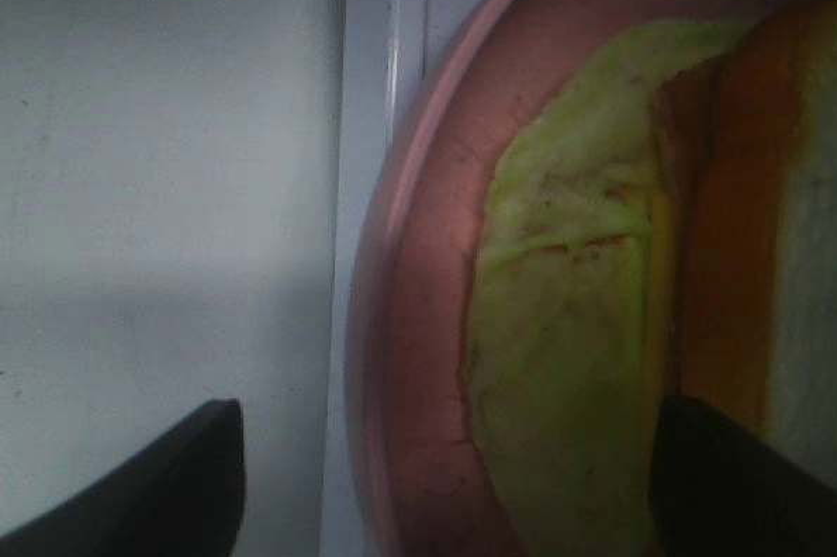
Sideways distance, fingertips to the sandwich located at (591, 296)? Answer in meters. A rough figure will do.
I need to move sideways to line up with the sandwich located at (591, 296), and the move is 0.03m right.
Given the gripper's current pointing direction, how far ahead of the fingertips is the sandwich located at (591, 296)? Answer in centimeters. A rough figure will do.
The axial distance from the jaws to the sandwich located at (591, 296) is 5cm.
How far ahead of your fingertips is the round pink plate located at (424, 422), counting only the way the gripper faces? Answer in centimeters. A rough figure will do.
The fingertips would come level with the round pink plate located at (424, 422) after a forward move of 3cm.
